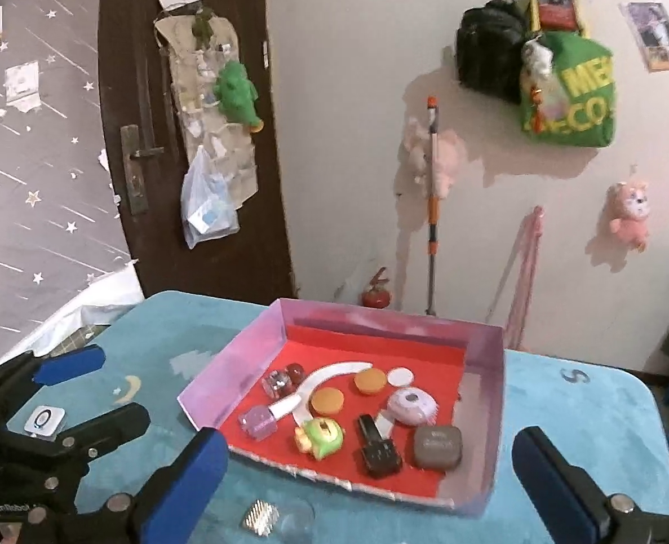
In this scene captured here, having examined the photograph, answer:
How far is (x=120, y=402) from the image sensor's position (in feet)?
1.365

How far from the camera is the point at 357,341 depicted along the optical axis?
0.457m

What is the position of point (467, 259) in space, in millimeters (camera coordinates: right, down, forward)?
(522, -60, 1300)

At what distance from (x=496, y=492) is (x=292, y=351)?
12.96 inches

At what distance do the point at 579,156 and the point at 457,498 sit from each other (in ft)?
3.915

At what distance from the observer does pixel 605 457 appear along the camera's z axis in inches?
9.56

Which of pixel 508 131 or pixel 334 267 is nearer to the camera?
pixel 508 131

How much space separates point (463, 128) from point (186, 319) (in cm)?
106.9

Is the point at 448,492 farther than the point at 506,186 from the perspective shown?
No

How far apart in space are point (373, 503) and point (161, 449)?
0.260m

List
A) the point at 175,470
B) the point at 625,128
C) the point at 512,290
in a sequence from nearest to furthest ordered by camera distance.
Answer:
the point at 175,470, the point at 625,128, the point at 512,290

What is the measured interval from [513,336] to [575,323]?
11.21 inches

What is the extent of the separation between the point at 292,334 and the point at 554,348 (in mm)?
1296

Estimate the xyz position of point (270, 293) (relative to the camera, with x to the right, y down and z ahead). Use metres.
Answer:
(-0.290, 0.095, 1.557)

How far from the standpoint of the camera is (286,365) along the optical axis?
45.9cm

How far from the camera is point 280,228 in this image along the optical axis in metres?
1.564

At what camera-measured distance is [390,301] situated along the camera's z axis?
1.539 m

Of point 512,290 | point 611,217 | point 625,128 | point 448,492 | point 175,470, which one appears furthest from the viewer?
point 512,290

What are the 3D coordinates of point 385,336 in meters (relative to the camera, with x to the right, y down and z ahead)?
(0.067, 0.085, 0.447)

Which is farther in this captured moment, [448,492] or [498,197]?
[498,197]

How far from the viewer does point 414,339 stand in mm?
430

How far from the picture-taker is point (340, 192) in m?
1.429

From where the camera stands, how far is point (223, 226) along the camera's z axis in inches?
42.13
